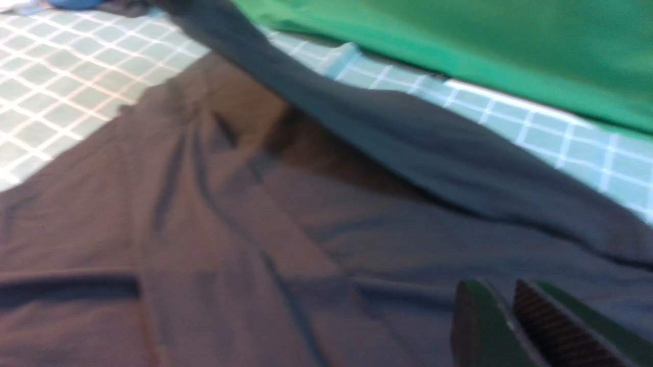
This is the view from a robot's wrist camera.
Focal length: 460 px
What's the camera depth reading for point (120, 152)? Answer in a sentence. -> It's 0.516 metres away.
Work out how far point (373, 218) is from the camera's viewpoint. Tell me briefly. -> Roughly 0.450 metres from the viewpoint.
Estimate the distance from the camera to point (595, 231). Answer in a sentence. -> The camera is 0.441 metres from point (595, 231).
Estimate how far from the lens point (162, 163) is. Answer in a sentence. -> I'd estimate 0.499 metres.
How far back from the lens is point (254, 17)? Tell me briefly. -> Roughly 0.700 metres.
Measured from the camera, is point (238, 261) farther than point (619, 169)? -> no
